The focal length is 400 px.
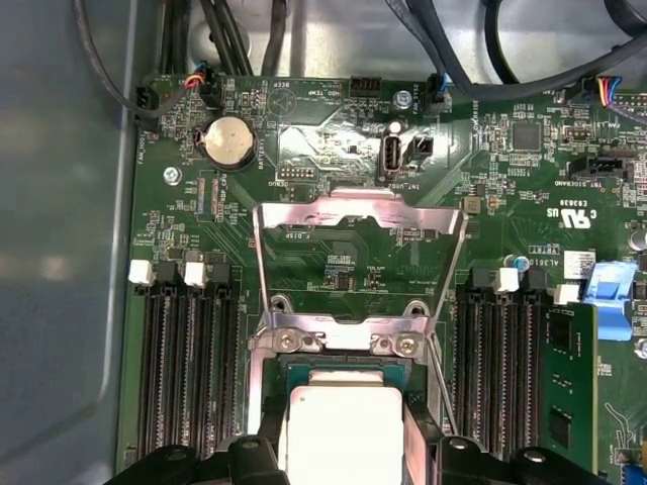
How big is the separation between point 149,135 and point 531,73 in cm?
17.1

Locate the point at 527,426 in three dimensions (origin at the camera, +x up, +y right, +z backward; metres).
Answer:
(-0.070, 0.080, -0.155)

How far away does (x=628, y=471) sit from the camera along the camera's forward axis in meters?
0.155

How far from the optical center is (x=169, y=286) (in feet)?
0.491

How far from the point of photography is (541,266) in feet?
0.533

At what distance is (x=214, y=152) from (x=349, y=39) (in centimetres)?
8.3

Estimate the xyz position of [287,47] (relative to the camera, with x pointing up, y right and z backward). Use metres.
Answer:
(0.092, -0.016, -0.184)

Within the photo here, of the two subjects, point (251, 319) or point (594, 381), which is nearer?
point (594, 381)

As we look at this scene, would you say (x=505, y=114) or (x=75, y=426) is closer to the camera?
(x=75, y=426)

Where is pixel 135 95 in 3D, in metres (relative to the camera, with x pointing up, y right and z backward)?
(0.061, -0.074, -0.160)

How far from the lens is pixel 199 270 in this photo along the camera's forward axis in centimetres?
14.6

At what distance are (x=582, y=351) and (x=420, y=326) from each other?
54 millimetres

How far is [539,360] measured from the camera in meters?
0.155

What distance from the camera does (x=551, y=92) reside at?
16.7cm

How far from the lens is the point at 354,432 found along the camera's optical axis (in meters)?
0.143

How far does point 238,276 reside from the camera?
0.163 m

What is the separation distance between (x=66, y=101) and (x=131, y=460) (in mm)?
135

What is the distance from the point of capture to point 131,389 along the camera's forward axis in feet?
0.520

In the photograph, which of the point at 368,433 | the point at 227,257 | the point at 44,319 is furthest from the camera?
the point at 227,257

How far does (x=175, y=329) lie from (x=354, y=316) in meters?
0.071

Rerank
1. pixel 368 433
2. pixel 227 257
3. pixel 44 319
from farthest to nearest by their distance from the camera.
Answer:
pixel 227 257, pixel 368 433, pixel 44 319

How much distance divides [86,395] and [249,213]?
8.9cm
